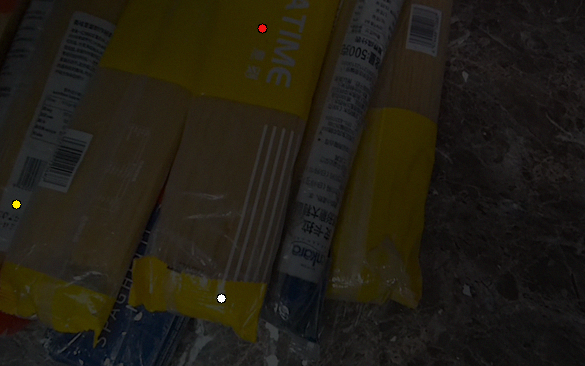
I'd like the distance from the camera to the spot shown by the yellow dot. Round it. 30 cm
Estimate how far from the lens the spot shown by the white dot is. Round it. 25 cm
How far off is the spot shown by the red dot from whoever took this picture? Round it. 30 cm
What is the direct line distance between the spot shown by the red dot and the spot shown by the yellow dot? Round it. 19 cm
